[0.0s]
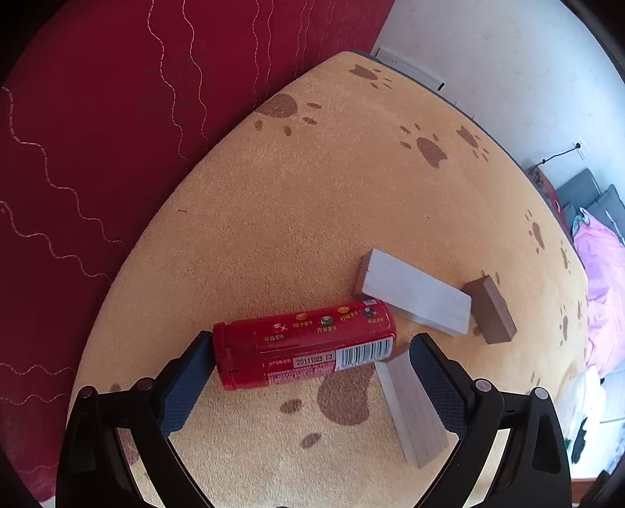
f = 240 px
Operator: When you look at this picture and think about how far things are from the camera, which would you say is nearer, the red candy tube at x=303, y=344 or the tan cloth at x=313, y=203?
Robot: The red candy tube.
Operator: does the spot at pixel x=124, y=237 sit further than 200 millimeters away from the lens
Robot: No.
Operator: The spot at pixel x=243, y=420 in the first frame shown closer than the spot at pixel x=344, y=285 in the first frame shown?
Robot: Yes.
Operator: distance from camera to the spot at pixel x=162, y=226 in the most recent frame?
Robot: Around 129 millimeters.
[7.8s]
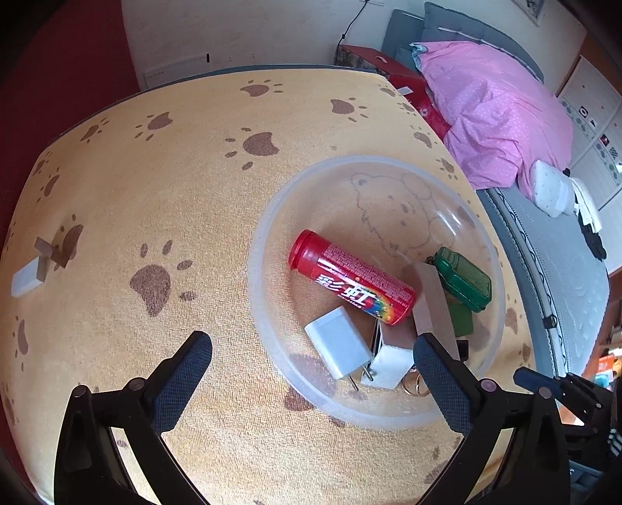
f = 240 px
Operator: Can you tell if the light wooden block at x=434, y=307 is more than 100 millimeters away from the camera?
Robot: Yes.
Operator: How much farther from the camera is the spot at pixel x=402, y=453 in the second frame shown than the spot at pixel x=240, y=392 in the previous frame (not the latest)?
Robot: 26 millimeters.
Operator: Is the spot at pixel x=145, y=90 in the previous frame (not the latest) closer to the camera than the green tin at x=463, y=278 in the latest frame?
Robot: Yes.
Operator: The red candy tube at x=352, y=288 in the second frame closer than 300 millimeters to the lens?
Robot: Yes.
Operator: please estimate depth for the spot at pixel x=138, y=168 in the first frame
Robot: Around 101 millimeters.
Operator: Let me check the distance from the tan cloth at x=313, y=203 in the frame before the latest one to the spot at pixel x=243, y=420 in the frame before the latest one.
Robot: Around 141 millimeters.
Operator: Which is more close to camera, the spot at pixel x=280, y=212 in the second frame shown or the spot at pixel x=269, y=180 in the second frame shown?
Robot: The spot at pixel x=280, y=212 in the second frame shown.
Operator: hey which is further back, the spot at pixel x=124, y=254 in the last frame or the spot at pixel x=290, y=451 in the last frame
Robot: The spot at pixel x=124, y=254 in the last frame.
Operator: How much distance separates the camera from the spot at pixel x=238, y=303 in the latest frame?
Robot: Around 171 millimeters.
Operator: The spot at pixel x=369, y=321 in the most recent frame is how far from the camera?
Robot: Around 180 millimeters.
